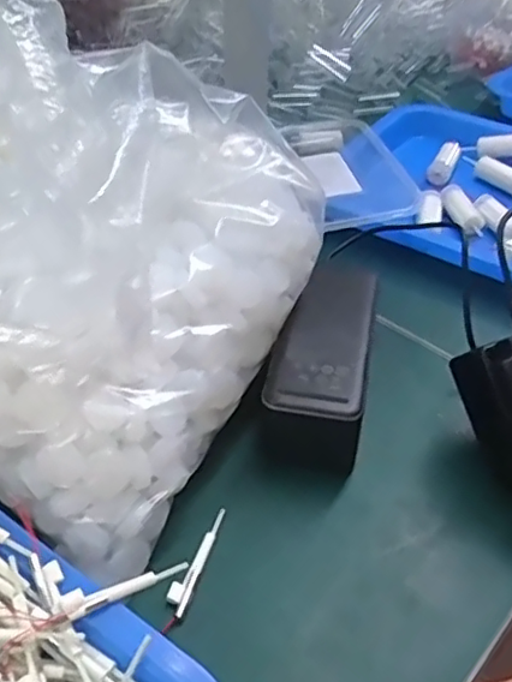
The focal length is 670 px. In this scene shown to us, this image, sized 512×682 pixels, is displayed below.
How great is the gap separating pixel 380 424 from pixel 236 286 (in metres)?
0.129

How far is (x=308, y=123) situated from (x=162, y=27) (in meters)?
0.285

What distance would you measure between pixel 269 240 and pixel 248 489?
137mm

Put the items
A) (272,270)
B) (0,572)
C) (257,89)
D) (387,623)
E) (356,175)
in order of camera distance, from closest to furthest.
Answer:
(0,572) < (387,623) < (272,270) < (356,175) < (257,89)

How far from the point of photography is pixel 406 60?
0.819 metres

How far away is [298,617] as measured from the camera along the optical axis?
12.75 inches

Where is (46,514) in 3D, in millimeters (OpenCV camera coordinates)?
(-96, 79, 314)

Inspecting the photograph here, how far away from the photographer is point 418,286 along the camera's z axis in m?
0.504

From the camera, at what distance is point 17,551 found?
296 mm

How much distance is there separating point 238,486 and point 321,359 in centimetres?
8.2

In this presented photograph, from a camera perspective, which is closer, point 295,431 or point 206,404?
point 206,404

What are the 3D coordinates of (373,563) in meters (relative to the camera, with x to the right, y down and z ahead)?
(0.058, 0.111, 0.337)

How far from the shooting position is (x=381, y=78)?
0.729 metres

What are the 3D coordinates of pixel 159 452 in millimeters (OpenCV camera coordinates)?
(-46, 53, 325)

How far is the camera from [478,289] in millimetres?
491

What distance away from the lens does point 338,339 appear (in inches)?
15.05

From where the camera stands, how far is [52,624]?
275 mm

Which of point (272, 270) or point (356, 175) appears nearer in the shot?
point (272, 270)

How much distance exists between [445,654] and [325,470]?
0.352 ft

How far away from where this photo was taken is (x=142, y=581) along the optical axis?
0.959 feet

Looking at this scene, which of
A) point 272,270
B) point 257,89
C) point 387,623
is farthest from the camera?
point 257,89

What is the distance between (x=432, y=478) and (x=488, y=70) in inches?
23.54
